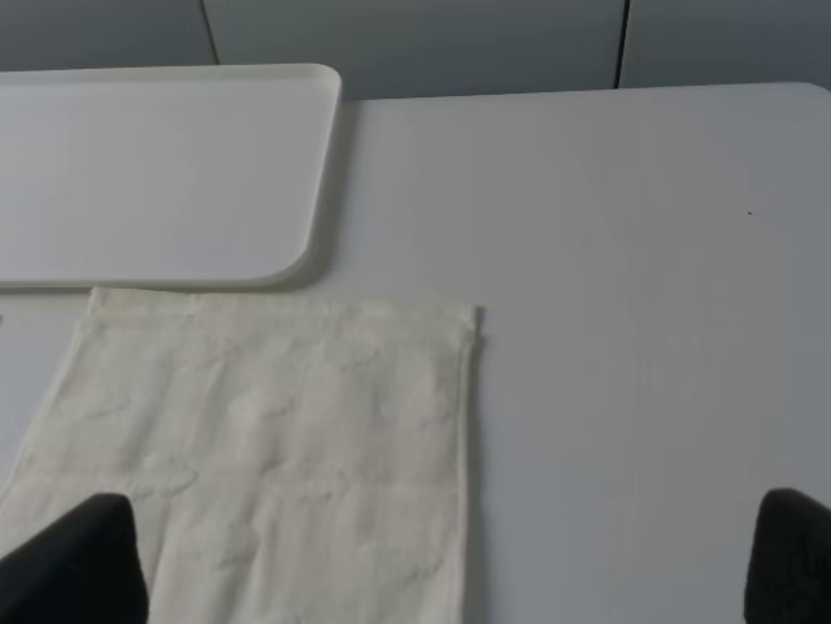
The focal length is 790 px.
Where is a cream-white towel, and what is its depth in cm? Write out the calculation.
Pixel: (274, 455)
Opposite edges: (21, 450), (467, 470)
Size in pixels = √((467 − 21)² + (470 − 450)²) = 446 px
Real size ≈ 24.2 cm
Distance = focal length × real size / size in pixels = 790 × 24.2 / 446 = 42.9 cm
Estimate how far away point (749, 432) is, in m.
0.424
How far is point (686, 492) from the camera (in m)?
0.404
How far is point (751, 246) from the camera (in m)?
0.510
